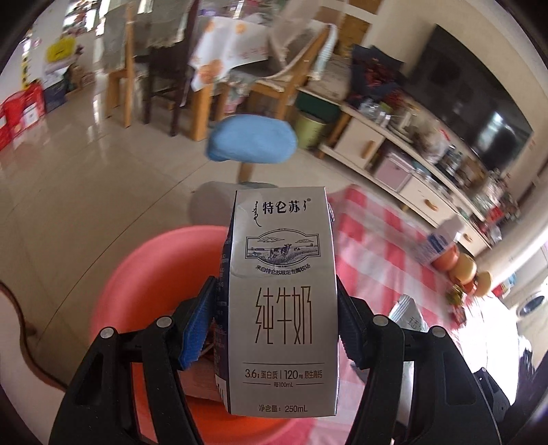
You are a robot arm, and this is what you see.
Query: Is the spot at pixel (255, 197) less than 2 inches out from the lens? Answer in JSON.
Result: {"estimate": false}
Query: What is the depth value of the spot at pixel (308, 76)? Measure in inches. Answer in JSON.
Result: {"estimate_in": 39.8}
Query: I wonder if the spot at pixel (106, 151) is further away from the camera than the spot at pixel (290, 305). Answer in JSON.
Result: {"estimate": true}
Query: How far apart, point to point, are the spot at pixel (290, 305) and the spot at pixel (308, 76)? Measure in inches. Answer in JSON.
Result: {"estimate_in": 52.0}
Query: Next, the distance between the spot at pixel (424, 109) and the spot at pixel (294, 60). Measure in inches. Answer in JSON.
Result: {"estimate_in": 39.9}
Query: What's the depth to the spot at pixel (207, 227)? Measure in inches. Answer in JSON.
Result: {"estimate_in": 8.1}
Query: Give me the depth of the spot at pixel (294, 60). Measure in inches. Answer in JSON.
Result: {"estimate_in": 33.8}
Query: Please estimate how far the spot at pixel (255, 197) lies from the spot at pixel (207, 227). Measure in inches. Answer in JSON.
Result: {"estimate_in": 4.2}
